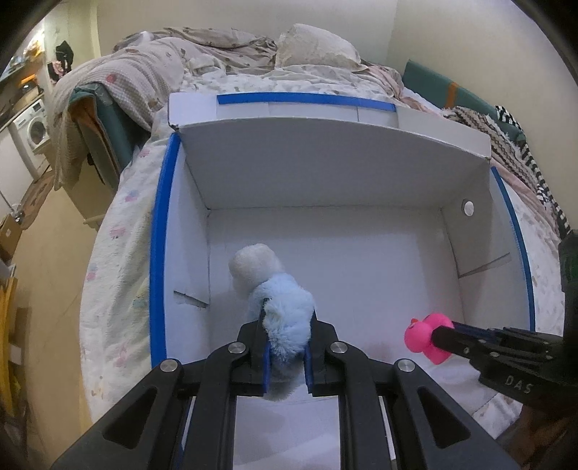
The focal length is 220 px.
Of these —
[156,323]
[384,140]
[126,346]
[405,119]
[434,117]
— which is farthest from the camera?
[405,119]

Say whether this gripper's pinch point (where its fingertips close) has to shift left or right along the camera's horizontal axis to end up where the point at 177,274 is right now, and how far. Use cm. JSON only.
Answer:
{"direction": "left", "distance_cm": 7.0}

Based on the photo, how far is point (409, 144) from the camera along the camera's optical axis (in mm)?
163

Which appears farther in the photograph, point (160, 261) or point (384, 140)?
point (384, 140)

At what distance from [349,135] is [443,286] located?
0.226 meters

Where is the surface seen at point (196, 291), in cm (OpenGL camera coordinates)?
(-7.5, -3.8, -17.1)

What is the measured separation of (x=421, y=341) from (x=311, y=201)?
0.600ft

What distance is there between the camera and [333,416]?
6.71 inches

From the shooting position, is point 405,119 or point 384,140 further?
point 405,119

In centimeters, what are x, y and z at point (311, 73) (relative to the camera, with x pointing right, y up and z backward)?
(10.1, 69.1, -69.6)

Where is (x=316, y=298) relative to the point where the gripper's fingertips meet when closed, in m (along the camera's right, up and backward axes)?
(0.030, -0.018, -0.090)

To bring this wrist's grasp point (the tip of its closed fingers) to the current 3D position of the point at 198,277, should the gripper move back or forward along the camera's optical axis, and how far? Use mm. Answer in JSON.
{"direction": "forward", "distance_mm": 53}

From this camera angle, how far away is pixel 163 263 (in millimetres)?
109

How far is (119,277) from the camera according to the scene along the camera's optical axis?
0.716 ft

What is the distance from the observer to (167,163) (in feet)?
0.404

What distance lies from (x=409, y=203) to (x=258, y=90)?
24.60 inches

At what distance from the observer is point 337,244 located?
0.797 ft

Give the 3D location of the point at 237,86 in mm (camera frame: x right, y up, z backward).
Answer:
(-182, 587, -653)

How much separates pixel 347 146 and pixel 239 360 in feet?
0.561

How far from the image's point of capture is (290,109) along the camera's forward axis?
32.9 centimetres

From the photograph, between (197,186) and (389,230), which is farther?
(389,230)

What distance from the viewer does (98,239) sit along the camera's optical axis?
24.0cm

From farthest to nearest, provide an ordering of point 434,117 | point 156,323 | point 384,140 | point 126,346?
point 434,117, point 126,346, point 384,140, point 156,323

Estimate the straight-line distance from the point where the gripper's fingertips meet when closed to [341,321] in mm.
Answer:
109

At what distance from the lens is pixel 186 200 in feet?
0.516

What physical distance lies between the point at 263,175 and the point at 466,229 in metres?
0.273

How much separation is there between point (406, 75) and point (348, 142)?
5.062ft
